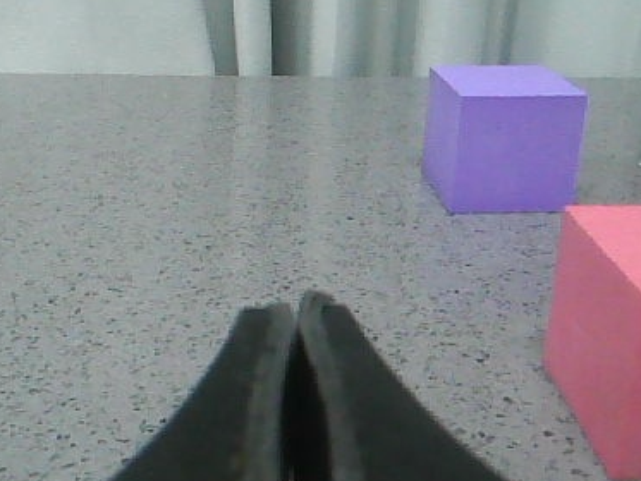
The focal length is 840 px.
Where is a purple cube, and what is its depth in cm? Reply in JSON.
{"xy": [506, 126], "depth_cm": 39.4}
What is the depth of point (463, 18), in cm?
66.0
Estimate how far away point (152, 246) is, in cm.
37.0
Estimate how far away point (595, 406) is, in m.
0.248
